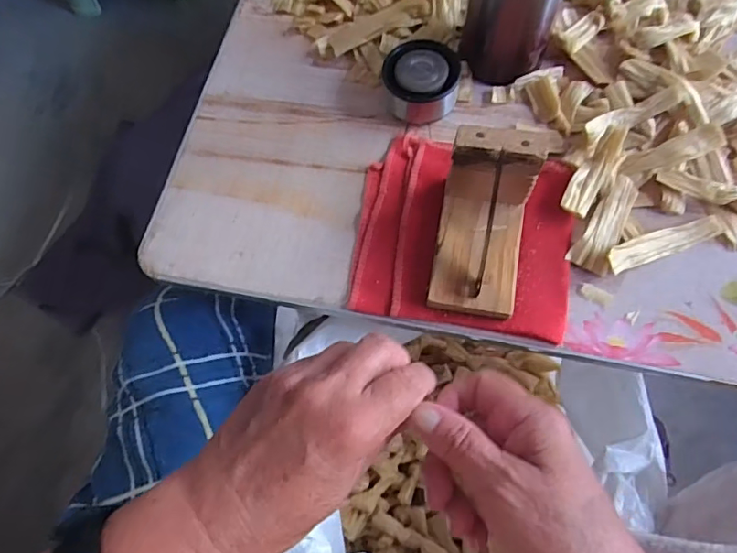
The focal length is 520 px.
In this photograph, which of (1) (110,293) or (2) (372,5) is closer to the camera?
(2) (372,5)

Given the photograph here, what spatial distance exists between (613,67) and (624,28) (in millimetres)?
47

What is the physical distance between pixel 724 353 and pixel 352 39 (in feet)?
1.313

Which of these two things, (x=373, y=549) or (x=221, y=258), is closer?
(x=221, y=258)

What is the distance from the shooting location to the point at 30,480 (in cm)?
83.0

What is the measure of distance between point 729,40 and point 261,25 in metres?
0.436

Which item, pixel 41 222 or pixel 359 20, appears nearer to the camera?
pixel 359 20

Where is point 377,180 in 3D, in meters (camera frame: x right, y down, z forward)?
(0.007, -0.080, 0.434)

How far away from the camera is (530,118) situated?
45.1cm

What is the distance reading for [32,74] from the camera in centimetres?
120.8

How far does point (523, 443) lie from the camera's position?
0.792 ft

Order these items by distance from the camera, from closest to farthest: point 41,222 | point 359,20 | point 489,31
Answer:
point 489,31 < point 359,20 < point 41,222

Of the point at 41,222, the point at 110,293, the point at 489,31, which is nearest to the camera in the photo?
the point at 489,31

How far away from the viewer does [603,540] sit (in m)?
0.213

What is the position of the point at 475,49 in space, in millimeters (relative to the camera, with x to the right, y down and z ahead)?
(92, -195, 447)

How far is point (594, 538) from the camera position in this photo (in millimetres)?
213

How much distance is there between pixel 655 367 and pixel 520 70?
26.9 centimetres

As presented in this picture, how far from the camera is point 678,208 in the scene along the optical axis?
40.5 cm

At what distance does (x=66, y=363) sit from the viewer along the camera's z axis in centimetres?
89.8

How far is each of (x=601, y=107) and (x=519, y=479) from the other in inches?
13.19

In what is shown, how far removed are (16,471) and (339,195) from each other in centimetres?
77.3

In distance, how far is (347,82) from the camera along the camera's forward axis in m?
0.482

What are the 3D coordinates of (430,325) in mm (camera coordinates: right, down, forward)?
(46, 36, 384)
